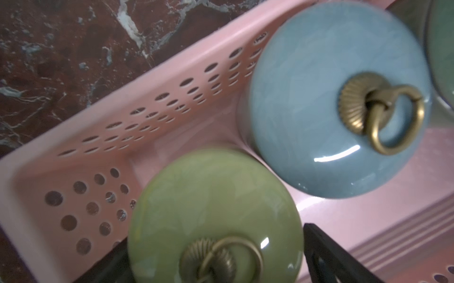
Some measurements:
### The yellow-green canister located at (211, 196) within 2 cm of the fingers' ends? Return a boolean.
false

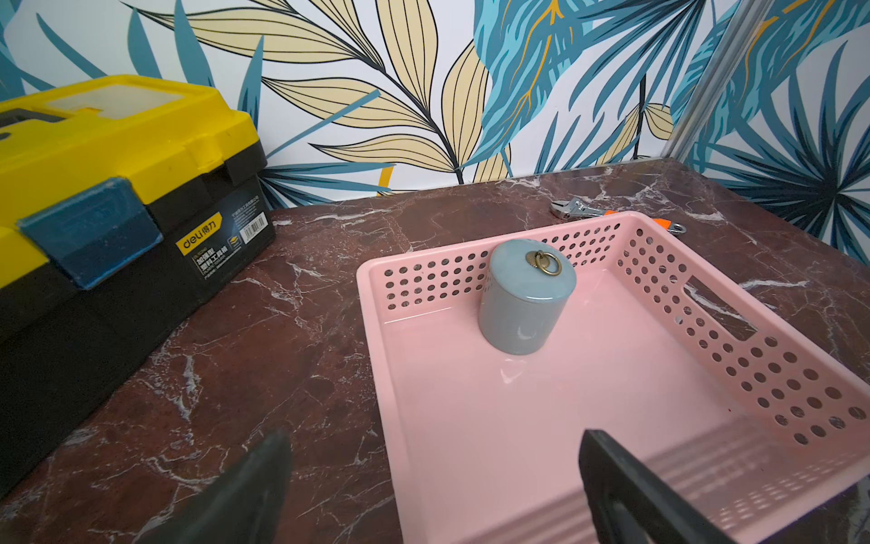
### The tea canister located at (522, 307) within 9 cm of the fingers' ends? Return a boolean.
false

